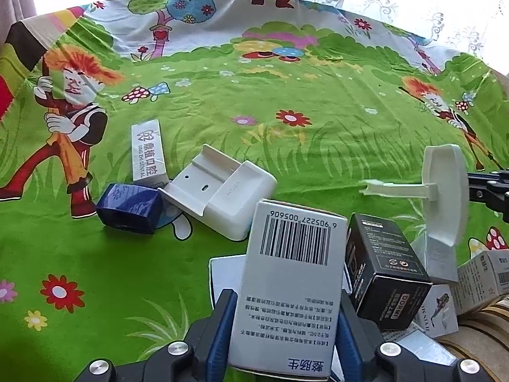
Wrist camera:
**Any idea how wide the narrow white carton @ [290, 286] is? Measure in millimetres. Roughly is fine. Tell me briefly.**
Probably around 39mm.

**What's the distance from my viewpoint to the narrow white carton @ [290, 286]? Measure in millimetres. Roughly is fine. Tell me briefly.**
101mm.

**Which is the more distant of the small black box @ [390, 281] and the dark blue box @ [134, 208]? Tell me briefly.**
I'd go with the dark blue box.

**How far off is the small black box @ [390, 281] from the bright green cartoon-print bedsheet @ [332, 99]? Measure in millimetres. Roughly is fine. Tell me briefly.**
About 291mm, straight-line.

